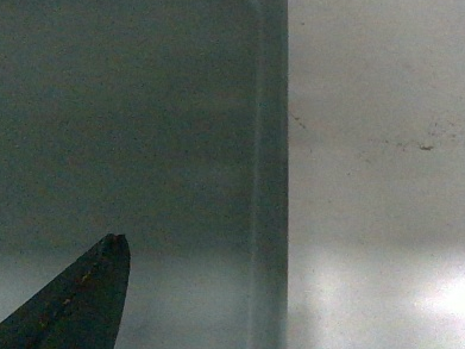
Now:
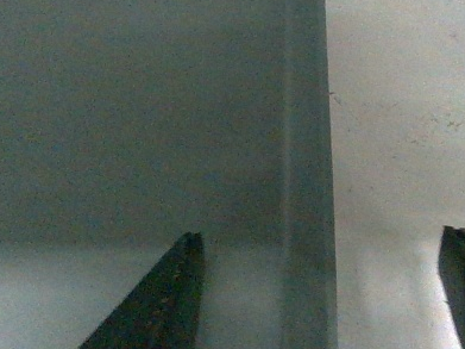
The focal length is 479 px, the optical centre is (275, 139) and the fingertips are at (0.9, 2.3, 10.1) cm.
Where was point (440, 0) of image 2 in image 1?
[396, 34]
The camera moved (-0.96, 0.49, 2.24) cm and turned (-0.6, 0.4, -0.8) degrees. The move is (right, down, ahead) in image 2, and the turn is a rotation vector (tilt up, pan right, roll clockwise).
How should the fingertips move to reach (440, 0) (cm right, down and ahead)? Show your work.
In image 1: (396, 34)
Lens distortion: small
Without the rotation = (396, 34) rotated by (0.6, -0.4, 0.8) degrees = (394, 31)
Disparity in x = 394 − 440 = -46 px
Pixels from centre = 394 − 275 = 119 px
Depth = (focal length × move right − pixels from centre × move ahead) ÷ disparity = (479 × (-0.96) − 119 × 2.24) ÷ (-46) = (-459.84 − 266.56) ÷ (-46) = -726.4 ÷ (-46) = 15.8 cm
Right of the camera = (x − centre x) × depth ÷ focal length = (440 − 275) × 15.8 ÷ 479 = 5.4 cm
Down from the camera = (y − centre y) × depth ÷ focal length = (0 − 139) × 15.8 ÷ 479 = -4.6 cm
From the fingertips = (right, down, depth) − fingertips = (5.4, -4.6, 15.8) − (0.9, 2.3, 10.1) = (4.5, -6.9, 5.7) cm
If I closed now, would that point be between the fingertips? no
